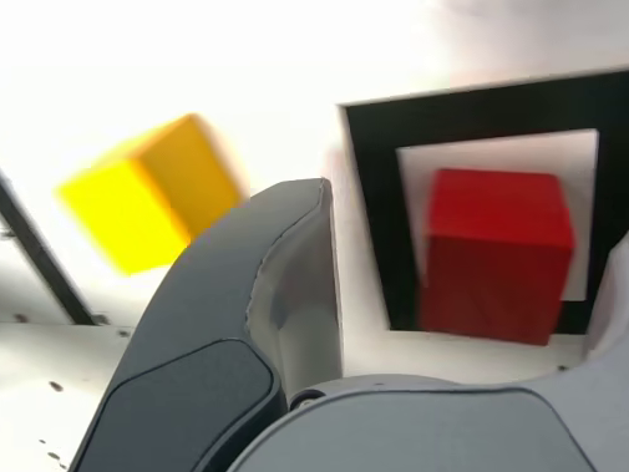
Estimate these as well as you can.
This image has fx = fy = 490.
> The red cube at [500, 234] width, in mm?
39 millimeters
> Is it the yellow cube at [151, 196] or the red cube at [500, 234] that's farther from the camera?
The yellow cube
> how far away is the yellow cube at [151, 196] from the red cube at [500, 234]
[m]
0.107 meters
